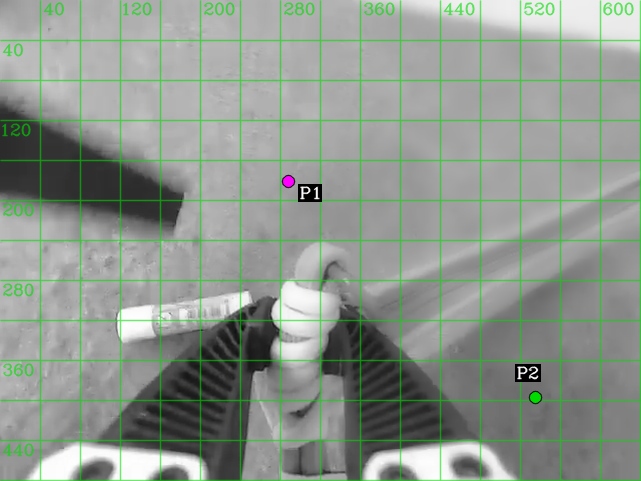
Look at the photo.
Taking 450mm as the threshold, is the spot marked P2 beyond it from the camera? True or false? False.
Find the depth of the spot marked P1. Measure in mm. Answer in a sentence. In camera coordinates, the spot marked P1 has a depth of 342mm.
